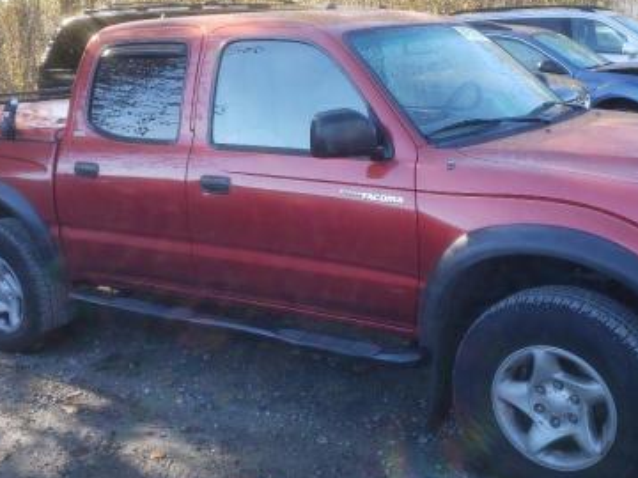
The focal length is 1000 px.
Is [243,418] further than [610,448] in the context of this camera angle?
Yes

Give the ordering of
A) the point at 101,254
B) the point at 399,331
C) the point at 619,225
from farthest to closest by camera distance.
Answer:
the point at 101,254 > the point at 399,331 > the point at 619,225

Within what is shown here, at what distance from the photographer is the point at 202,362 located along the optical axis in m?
5.43

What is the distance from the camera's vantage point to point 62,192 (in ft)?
17.1

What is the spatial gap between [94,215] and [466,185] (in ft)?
7.01

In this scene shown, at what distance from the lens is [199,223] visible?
15.3ft

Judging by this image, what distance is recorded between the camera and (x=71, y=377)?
5361 millimetres

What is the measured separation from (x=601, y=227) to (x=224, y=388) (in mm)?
2291

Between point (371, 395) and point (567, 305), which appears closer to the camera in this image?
point (567, 305)

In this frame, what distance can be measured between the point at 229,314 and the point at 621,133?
6.53 ft

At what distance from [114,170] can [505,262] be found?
2093mm

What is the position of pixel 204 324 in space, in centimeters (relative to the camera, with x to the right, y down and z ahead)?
(-54, 41, 476)

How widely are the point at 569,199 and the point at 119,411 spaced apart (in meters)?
2.48

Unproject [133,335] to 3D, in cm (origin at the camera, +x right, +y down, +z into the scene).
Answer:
(-109, 57, 593)

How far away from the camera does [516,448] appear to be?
3785mm

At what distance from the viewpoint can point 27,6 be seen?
43.7ft

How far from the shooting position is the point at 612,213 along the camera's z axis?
11.5 ft

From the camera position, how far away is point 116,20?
8.71 metres

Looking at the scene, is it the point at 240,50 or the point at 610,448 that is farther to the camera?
the point at 240,50

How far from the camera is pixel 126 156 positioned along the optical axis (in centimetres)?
490

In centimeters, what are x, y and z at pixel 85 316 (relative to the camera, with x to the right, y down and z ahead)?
(-146, 48, 628)

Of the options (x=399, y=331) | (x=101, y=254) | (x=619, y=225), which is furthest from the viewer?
(x=101, y=254)

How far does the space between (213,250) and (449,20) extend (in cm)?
166
